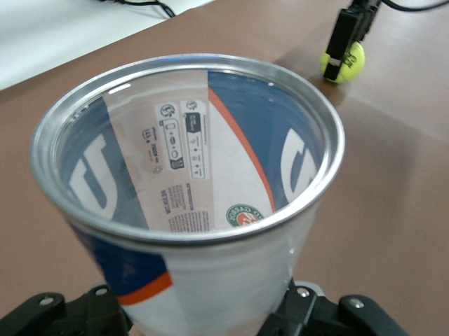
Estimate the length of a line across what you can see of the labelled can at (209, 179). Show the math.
True size ≈ 9.9 cm
Edge pixels: (94, 259), (327, 100)
Size in the image = √((327 − 94)² + (259 − 100)²) = 282 px
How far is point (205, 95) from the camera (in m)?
0.138
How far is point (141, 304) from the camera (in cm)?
8.7
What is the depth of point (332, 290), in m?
0.245
